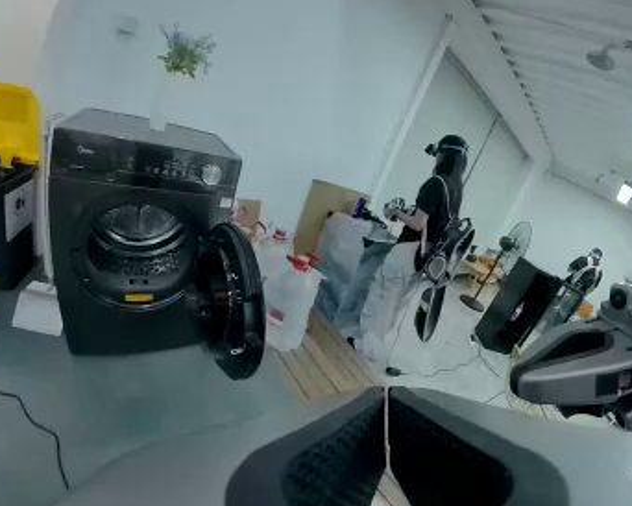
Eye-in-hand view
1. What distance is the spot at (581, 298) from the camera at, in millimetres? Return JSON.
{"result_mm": 2097}
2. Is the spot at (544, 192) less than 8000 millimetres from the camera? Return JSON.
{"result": true}
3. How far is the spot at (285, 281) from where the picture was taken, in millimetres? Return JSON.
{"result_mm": 1440}
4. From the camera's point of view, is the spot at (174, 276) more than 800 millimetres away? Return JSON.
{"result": true}
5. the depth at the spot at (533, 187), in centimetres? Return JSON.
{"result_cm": 416.4}
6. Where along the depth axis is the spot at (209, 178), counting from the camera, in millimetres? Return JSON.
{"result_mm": 911}
